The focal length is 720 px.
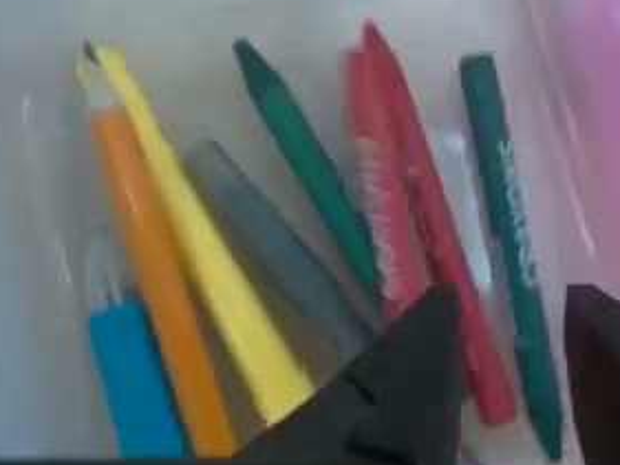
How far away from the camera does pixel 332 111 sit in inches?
6.20

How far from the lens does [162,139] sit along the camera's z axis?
0.15m

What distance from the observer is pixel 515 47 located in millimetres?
157

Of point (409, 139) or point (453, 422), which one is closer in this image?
point (453, 422)

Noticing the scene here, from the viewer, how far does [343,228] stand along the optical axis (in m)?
0.15

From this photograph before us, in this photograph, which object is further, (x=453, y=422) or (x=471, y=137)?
(x=471, y=137)

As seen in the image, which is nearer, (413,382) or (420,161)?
(413,382)

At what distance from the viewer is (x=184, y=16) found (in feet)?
0.53

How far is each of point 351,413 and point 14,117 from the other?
0.12m

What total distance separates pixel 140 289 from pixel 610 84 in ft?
0.34

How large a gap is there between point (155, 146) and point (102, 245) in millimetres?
24

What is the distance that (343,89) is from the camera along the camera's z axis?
158 millimetres

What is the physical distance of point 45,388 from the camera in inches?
6.13

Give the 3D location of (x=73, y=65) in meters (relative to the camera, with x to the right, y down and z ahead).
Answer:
(-0.048, -0.035, 0.159)

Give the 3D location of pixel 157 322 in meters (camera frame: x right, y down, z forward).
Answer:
(-0.028, 0.017, 0.145)

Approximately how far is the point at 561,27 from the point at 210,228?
86 mm

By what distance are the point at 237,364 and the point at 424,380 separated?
0.08 meters

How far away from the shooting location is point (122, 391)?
145 millimetres

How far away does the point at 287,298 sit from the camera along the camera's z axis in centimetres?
15.1

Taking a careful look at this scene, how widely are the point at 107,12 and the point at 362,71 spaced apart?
5.4cm

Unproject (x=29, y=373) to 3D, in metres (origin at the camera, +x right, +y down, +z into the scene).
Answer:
(-0.053, 0.027, 0.154)
